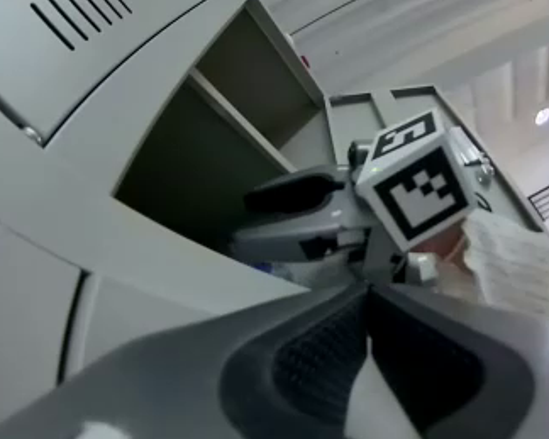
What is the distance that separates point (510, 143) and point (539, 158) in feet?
3.057

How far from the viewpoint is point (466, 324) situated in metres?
0.063

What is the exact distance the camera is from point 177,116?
0.923 feet

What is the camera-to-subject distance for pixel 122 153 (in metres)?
0.106

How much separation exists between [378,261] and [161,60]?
19.5 centimetres

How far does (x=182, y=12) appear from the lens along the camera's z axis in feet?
0.526

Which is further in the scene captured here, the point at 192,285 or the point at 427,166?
the point at 427,166

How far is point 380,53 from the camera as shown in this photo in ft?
4.124

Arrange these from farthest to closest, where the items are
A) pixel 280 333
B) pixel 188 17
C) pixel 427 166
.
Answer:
pixel 188 17 → pixel 427 166 → pixel 280 333

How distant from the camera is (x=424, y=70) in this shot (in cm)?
112.6

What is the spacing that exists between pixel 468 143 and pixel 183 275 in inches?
17.17

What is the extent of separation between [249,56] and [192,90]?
0.220 metres

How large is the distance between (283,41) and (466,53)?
1373 millimetres

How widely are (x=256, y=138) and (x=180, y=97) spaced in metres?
0.100

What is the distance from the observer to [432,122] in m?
0.138

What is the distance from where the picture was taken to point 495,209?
26.7cm

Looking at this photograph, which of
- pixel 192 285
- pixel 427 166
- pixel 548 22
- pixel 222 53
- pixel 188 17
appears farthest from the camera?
pixel 548 22

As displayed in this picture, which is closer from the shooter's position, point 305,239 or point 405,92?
point 305,239

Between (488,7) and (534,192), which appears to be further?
(534,192)

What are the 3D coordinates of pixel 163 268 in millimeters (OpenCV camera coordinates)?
(-43, 20, 104)

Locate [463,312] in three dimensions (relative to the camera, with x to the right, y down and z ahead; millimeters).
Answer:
(59, 35, 70)

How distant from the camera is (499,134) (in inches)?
146.15

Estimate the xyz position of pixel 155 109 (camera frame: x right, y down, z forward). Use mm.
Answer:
(-64, -53, 126)
